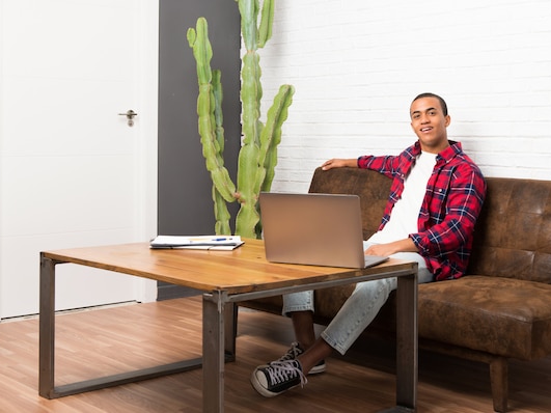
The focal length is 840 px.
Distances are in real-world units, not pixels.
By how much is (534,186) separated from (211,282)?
168 centimetres

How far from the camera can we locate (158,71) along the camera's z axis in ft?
15.4

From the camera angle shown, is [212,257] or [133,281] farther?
[133,281]

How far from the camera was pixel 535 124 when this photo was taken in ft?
11.7

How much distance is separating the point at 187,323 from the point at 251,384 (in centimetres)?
122

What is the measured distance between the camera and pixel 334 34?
448cm

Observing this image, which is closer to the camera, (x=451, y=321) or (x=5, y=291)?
(x=451, y=321)

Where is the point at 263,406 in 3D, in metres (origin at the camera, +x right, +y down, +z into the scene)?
(-0.04, 0.67, 2.82)

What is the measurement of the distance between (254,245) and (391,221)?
752 millimetres

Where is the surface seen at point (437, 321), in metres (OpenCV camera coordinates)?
(0.56, 0.39, 2.89)

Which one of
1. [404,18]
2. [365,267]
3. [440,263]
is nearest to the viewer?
[365,267]

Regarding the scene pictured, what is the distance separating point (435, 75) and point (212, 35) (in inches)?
60.2

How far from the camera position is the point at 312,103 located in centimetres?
462

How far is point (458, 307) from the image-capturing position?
2.83 m

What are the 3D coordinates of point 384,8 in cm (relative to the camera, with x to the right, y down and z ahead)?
(54, -99, 420)

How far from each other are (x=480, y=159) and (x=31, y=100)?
2216 millimetres

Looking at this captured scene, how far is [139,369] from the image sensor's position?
10.7 feet

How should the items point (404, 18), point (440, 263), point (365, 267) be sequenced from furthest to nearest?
1. point (404, 18)
2. point (440, 263)
3. point (365, 267)

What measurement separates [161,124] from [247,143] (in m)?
0.63

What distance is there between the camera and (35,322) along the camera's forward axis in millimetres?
4148

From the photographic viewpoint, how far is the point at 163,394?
296 centimetres

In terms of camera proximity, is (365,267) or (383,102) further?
(383,102)

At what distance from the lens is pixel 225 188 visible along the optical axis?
4.40 metres
